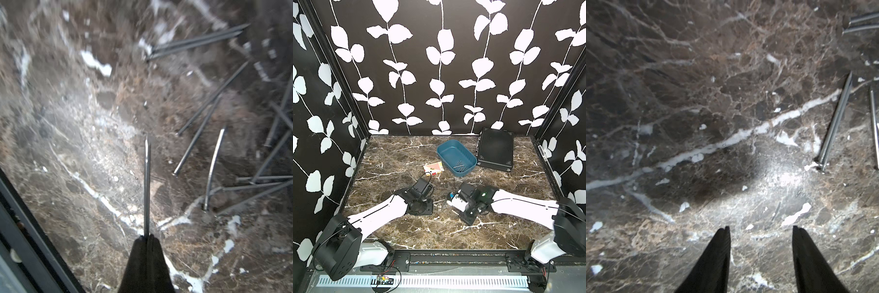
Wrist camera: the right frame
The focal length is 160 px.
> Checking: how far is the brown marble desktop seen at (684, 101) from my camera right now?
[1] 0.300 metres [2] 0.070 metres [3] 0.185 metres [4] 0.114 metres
4
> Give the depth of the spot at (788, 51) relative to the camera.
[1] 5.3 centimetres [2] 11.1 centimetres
2
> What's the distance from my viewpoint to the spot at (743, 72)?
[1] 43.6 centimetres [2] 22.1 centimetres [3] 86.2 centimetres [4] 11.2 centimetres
4
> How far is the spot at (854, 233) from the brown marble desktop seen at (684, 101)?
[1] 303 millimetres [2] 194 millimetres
2
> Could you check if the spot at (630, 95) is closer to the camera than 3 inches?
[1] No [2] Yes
1
